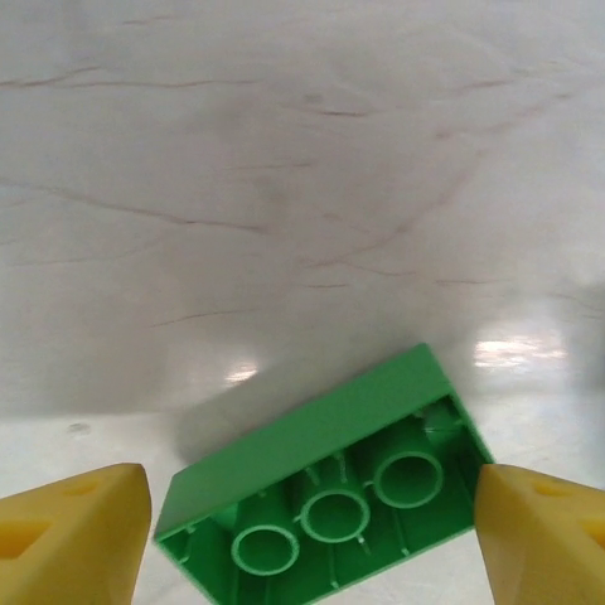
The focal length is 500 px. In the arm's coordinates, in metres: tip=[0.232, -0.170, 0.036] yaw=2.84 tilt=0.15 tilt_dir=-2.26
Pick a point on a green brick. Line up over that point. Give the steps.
Green brick: at (358, 482)
Spot straight below the gripper: (312, 490)
Gap right in the picture ≈ 0.009 m
Gap up in the picture ≈ 0.000 m
Picture right, in the arm's axes = (cos(yaw), sin(yaw)) = (cos(2.84), sin(2.84)) = (-0.955, 0.297)
Picture up, in the arm's axes = (-sin(yaw), cos(yaw)) = (-0.297, -0.955)
Move = gap right × picture right + gap up × picture up = 0.009 × (-0.955, 0.297) + 0.000 × (-0.297, -0.955) = (-0.009, 0.003) m
Goal = tip + move = (0.232, -0.170) + (-0.009, 0.003) = (0.223, -0.167) m
Distance to move = √((-0.009)² + 0.003²) = 0.009 m
Already lined up (within 0.02 m)? 0.009 < 0.02, so yes
